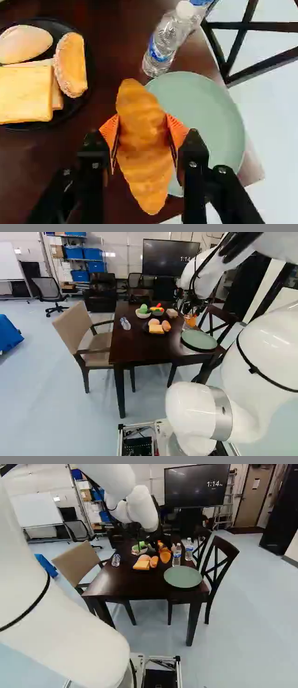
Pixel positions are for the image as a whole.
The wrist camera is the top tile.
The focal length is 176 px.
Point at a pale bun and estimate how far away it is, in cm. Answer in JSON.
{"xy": [23, 44], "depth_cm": 35.3}
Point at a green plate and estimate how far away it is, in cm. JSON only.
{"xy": [209, 117], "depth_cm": 39.6}
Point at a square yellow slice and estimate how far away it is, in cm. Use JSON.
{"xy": [19, 95], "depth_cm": 32.8}
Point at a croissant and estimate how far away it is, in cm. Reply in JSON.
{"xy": [143, 147], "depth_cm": 16.7}
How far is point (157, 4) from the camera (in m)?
0.482
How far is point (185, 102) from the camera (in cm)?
40.1
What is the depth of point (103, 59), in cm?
41.5
